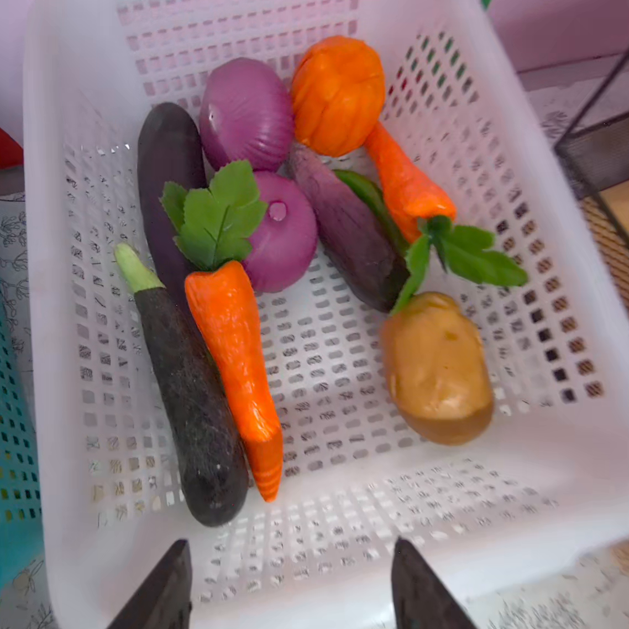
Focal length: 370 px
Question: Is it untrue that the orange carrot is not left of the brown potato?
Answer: yes

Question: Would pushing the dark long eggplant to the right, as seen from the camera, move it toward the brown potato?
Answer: yes

